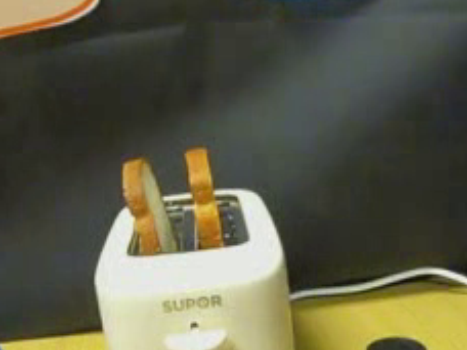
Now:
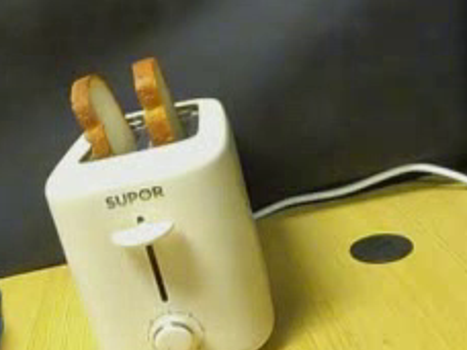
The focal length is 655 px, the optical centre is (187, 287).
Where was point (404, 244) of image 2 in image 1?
[418, 349]
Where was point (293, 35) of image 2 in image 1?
[334, 131]
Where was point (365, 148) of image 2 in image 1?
[388, 249]
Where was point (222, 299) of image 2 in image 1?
out of view
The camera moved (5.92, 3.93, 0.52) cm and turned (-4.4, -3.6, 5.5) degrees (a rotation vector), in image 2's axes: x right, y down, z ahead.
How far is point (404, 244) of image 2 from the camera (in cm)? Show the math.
Same point in image 1: (418, 349)
Lens distortion: too large to triangulate
Depth ≈ 55.7 cm
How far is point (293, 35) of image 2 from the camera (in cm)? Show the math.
Same point in image 1: (334, 131)
Lens distortion: too large to triangulate
Depth ≈ 57.5 cm
